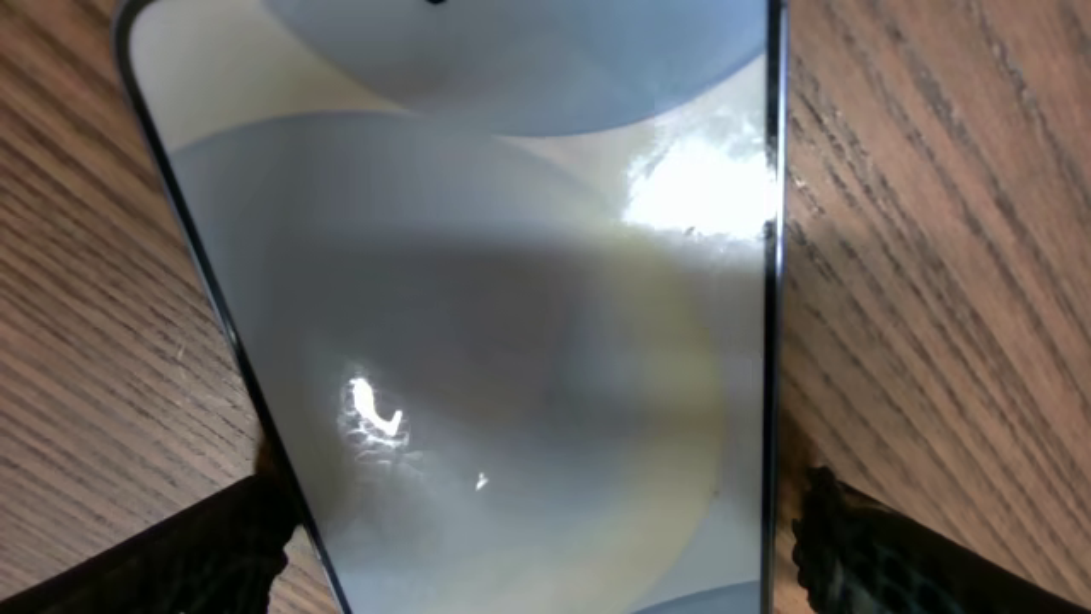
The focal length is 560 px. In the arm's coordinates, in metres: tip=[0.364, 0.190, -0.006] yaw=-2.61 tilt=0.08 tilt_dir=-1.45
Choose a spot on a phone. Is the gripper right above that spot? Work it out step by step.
Phone: pixel (471, 173)
Going straight down, the gripper lands at: (541, 501)
Error right in the picture ≈ -0.009 m
Error up in the picture ≈ 0.055 m
Picture right, in the arm's axes = (cos(yaw), sin(yaw)) = (cos(-2.61), sin(-2.61)) = (-0.862, -0.507)
Picture up, in the arm's axes = (-sin(yaw), cos(yaw)) = (0.507, -0.862)
Move = error right × picture right + error up × picture up = -0.009 × (-0.862, -0.507) + 0.055 × (0.507, -0.862) = (0.036, -0.043) m
Goal = tip + move = (0.364, 0.190) + (0.036, -0.043) = (0.400, 0.147) m
Distance to move = √(0.036² + (-0.043)²) = 0.056 m
Lined up (within 0.02 m)? 0.056 ≥ 0.02, so no
